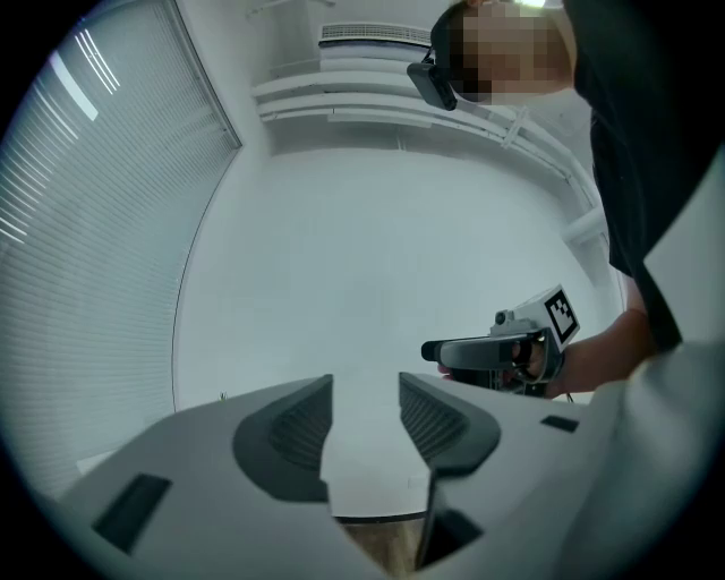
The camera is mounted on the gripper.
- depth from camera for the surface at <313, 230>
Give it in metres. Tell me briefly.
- I'd say 0.923 m.
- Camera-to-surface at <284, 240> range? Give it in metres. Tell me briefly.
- It's about 0.902 m away.
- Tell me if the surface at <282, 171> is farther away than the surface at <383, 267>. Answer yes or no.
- yes
